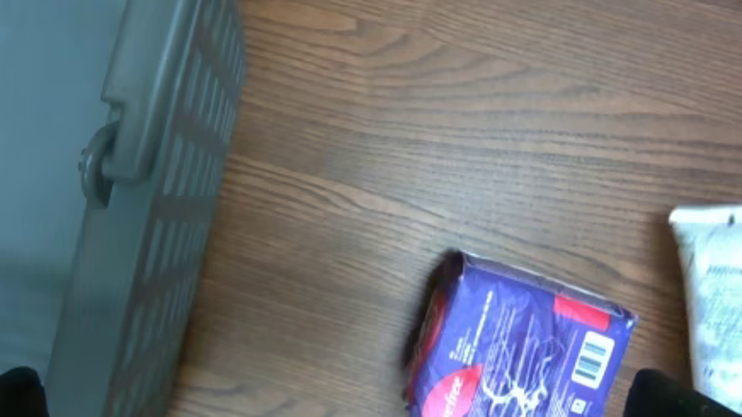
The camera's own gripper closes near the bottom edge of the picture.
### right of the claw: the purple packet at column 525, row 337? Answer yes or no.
yes

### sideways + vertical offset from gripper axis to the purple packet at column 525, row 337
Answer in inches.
right: 4.9; down: 6.1

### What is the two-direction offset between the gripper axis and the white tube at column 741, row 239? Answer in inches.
right: 10.8; down: 4.2

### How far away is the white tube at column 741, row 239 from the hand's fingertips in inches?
15.1

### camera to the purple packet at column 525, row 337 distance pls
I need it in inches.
13.7

